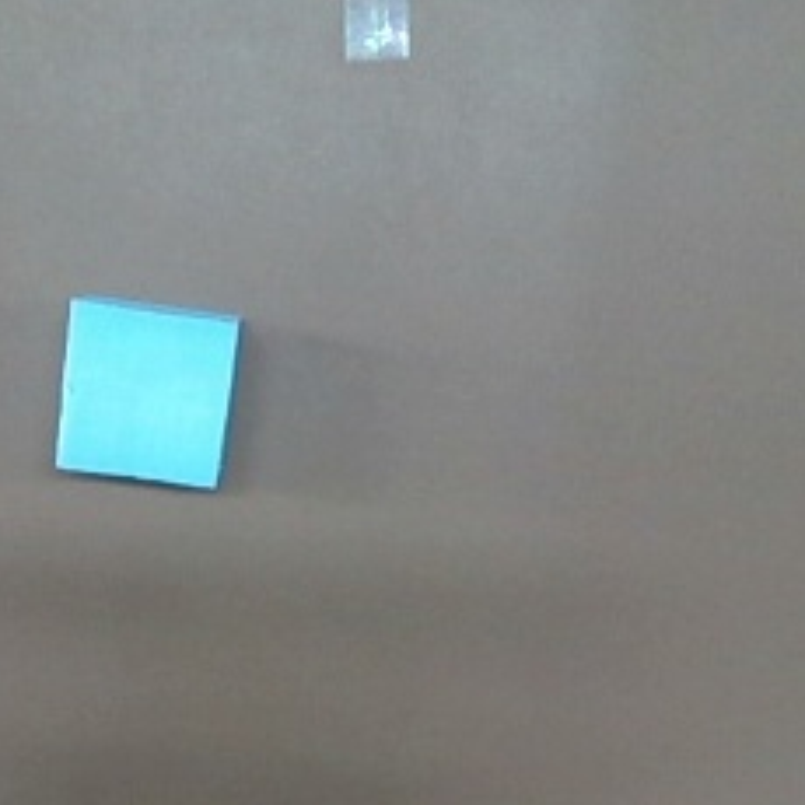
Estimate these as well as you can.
**need width of the blue block
Give it in inches.**
~2.4 in.

**The blue block — depth (inches)?**
~19.3 in.

